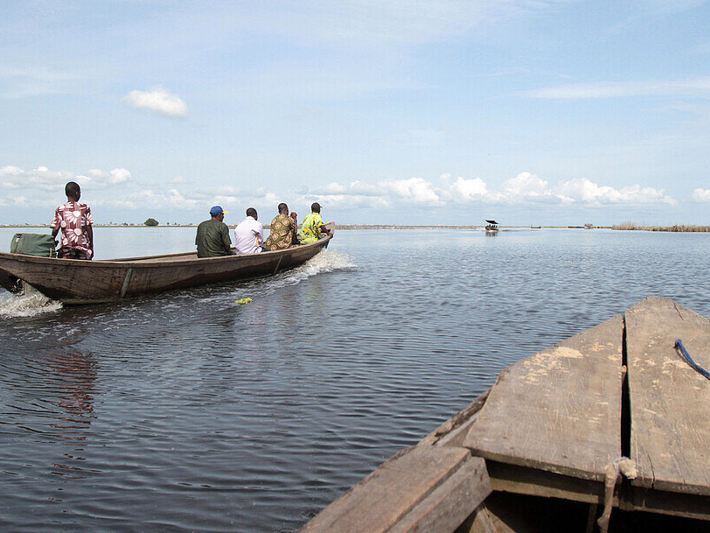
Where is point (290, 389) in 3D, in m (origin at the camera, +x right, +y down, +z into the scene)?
(-0.69, 1.32, 6.32)

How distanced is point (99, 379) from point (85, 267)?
4.99m

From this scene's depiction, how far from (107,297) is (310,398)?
7638 millimetres

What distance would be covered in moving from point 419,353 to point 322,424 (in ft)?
10.1

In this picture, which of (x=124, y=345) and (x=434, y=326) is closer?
(x=124, y=345)

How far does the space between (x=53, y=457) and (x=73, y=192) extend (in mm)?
8031

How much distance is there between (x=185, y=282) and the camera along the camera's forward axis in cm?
1373

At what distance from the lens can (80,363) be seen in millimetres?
7474

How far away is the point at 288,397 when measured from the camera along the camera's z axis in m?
6.02

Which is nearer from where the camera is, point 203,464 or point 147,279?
point 203,464

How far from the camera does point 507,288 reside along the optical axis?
15894 mm

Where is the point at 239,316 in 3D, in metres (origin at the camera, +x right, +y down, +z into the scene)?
(-2.17, 0.94, 11.08)

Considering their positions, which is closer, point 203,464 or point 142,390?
point 203,464

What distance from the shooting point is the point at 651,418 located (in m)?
2.66

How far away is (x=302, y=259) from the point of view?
778 inches

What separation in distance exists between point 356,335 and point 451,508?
736 cm

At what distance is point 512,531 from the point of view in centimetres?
253

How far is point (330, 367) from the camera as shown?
7.30 meters

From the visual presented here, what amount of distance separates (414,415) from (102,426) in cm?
276

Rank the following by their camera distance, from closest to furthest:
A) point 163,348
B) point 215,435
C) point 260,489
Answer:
1. point 260,489
2. point 215,435
3. point 163,348

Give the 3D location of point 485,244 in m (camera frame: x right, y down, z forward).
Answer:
(10.27, -1.70, 46.61)

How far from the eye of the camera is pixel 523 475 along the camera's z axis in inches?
89.8

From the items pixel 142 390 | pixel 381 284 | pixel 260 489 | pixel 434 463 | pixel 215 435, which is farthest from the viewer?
pixel 381 284
